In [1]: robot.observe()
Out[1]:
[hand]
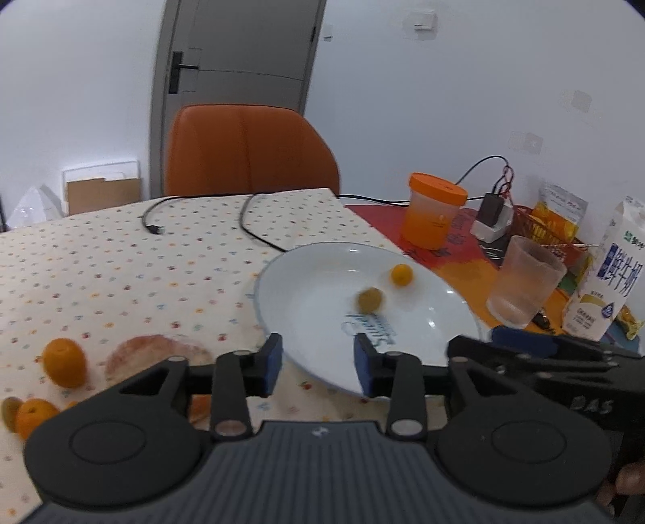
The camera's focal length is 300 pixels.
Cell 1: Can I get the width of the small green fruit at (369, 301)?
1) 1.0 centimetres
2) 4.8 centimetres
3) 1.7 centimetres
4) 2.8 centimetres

4) 2.8 centimetres

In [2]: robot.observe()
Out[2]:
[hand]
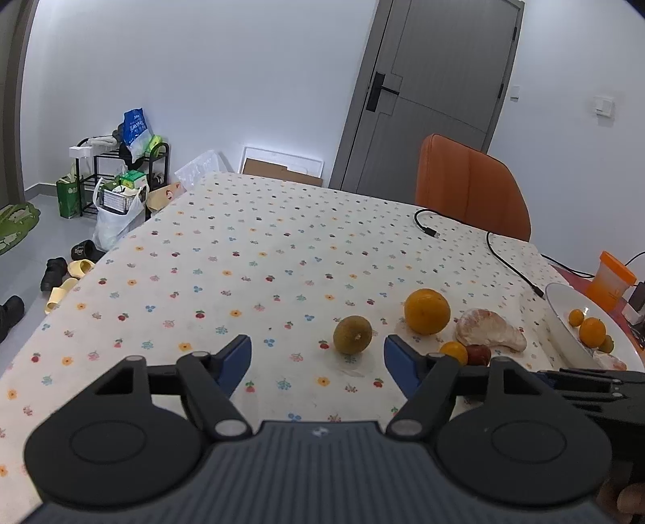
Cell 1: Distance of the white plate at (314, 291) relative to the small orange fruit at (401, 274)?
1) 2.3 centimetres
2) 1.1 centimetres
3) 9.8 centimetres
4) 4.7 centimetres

3) 9.8 centimetres

